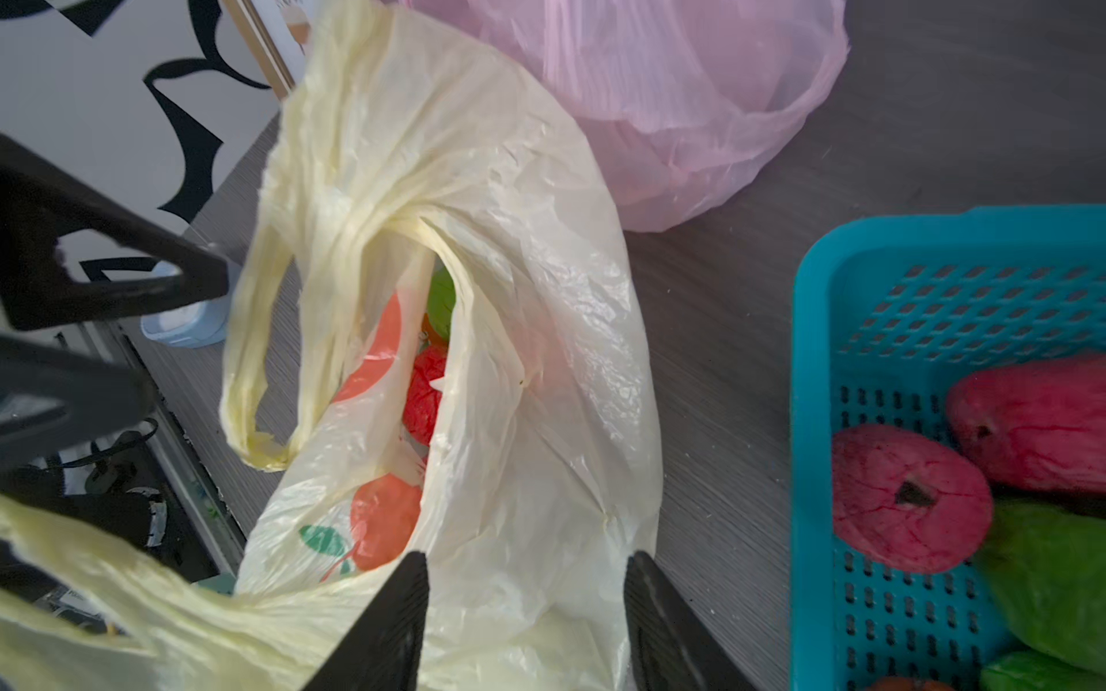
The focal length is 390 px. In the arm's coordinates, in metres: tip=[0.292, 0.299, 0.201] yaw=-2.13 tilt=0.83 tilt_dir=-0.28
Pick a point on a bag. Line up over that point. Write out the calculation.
Bag: pixel (428, 159)
Spot straight below the gripper: (620, 517)
Offset right in the image ≈ -0.044 m
Offset up in the image ≈ 0.127 m
Image right, in the arm's axes = (cos(yaw), sin(yaw)) = (cos(-2.13), sin(-2.13)) = (-0.531, -0.848)
Image up, in the arm's axes = (-sin(yaw), cos(yaw)) = (0.848, -0.531)
Move = offset right × image right + offset up × image up = -0.044 × (-0.531, -0.848) + 0.127 × (0.848, -0.531) = (0.131, -0.030) m
New position = tip + move = (0.292, 0.299) + (0.131, -0.030) = (0.423, 0.269) m
Distance to move = √(0.131² + (-0.030)²) = 0.134 m
Lined up before the move (within 0.02 m)? 0.134 ≥ 0.02, so no
